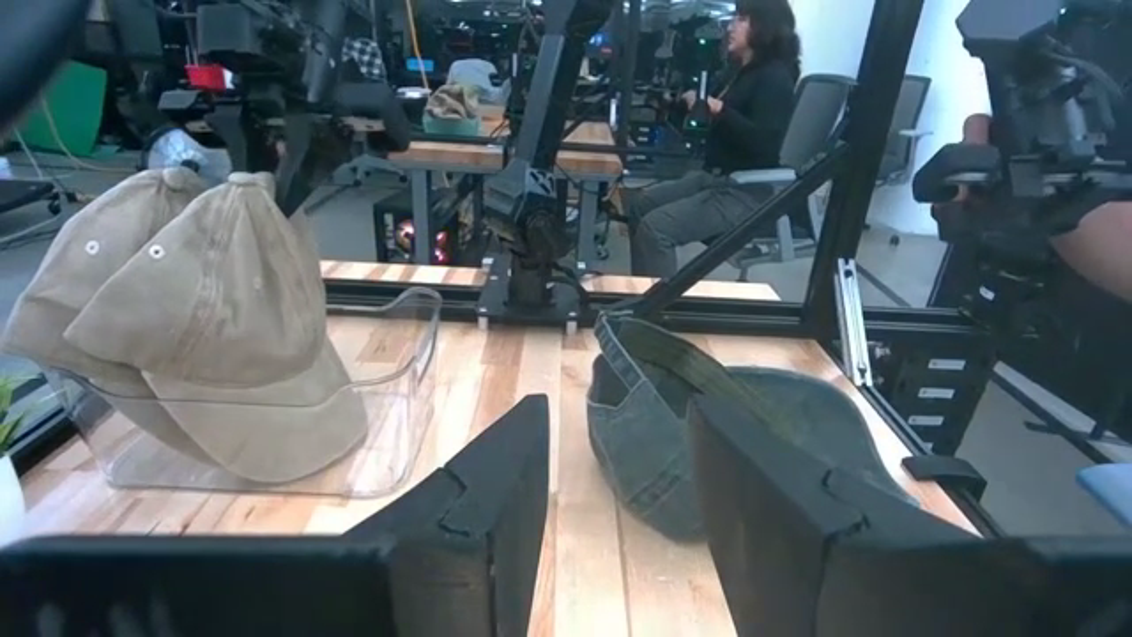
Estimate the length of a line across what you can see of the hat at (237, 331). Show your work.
Physical size ≈ 20.1 cm
Edge pixels: (152, 239), (349, 450)
Size in the image = sqrt((349 - 152)^2 + (450 - 239)^2) = 289 px
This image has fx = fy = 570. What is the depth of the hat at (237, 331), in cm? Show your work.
Distance = focal length * physical size / size in the image = 570 * 20.1 / 289 = 39.6 cm
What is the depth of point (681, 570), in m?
0.383
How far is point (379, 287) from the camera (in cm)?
76.3
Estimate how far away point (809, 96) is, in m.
2.207
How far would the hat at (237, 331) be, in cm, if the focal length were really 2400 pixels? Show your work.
Distance = focal length * physical size / size in the image = 2400 * 20.1 / 289 = 166.9 cm
